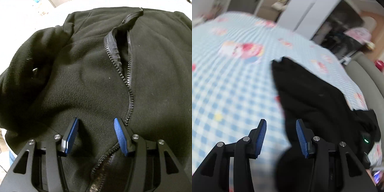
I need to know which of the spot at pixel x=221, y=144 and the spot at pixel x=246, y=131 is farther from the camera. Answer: the spot at pixel x=246, y=131
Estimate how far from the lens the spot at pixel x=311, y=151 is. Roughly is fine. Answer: about 6 cm
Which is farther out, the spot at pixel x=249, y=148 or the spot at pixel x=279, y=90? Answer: the spot at pixel x=279, y=90
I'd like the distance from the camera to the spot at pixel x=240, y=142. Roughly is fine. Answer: about 6 cm
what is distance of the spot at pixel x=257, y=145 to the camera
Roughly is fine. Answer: about 7 cm
